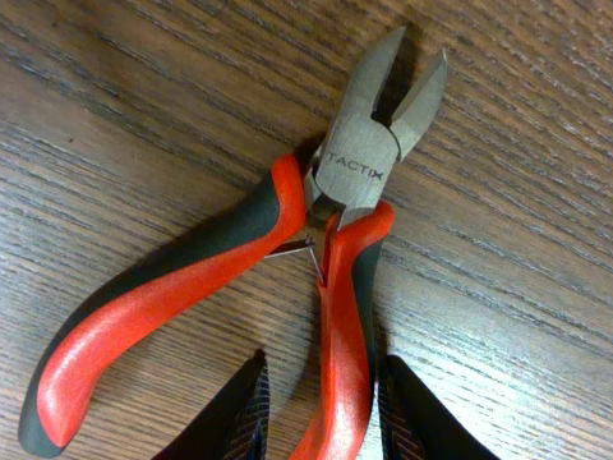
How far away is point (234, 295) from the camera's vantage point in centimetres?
9.2

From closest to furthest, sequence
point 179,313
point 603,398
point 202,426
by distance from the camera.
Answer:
point 202,426
point 179,313
point 603,398

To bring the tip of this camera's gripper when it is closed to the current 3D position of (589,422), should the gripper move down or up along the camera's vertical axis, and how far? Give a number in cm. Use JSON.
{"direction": "down", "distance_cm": 1.9}

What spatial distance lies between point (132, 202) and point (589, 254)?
3.98 inches

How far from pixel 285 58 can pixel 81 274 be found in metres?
0.061

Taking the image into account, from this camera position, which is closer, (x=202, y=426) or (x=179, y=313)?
(x=202, y=426)

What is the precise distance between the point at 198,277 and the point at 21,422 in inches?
2.35

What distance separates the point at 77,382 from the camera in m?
0.088

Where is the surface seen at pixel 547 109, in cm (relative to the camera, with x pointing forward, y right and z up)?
(8.1, 4.8, 2.4)

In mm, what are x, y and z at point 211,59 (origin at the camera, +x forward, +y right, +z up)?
(76, -17, 31)

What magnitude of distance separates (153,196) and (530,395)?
0.104m

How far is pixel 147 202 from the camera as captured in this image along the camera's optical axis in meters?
0.085

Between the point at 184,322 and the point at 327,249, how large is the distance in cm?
3.7

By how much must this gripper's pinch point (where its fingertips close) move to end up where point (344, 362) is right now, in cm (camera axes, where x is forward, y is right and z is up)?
(-0.9, 0.4, 0.6)

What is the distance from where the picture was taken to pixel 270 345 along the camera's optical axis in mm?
97

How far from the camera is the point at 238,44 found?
0.075m

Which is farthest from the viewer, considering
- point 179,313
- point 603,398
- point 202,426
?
point 603,398

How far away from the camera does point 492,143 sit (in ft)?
0.272

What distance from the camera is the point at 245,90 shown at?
78mm

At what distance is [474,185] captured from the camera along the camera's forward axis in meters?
0.085

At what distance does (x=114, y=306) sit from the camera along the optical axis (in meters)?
0.084

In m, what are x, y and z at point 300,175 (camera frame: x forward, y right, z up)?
(0.079, -0.001, 0.010)

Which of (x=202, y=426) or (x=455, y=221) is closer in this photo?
(x=202, y=426)

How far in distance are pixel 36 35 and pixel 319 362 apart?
0.282 feet

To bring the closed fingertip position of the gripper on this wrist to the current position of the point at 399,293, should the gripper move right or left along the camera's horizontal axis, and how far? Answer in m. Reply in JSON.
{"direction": "right", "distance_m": 0.017}

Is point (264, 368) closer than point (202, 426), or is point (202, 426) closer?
point (202, 426)

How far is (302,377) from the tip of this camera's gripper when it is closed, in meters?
0.008
